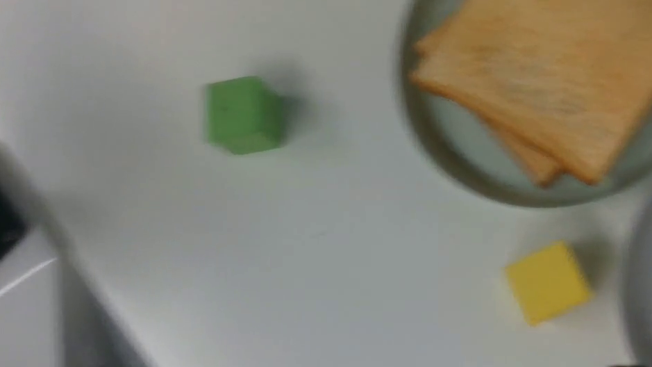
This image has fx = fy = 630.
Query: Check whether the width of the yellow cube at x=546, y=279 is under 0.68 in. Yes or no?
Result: No.
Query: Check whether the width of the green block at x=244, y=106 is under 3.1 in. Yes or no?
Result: Yes.
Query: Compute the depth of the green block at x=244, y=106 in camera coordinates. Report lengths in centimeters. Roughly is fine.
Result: The depth is 38 cm.
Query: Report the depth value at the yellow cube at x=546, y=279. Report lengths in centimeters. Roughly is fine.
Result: Around 32 cm.
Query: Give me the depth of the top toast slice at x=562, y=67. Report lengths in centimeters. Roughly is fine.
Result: I'd say 33 cm.
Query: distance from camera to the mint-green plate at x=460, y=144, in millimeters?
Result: 376 mm.
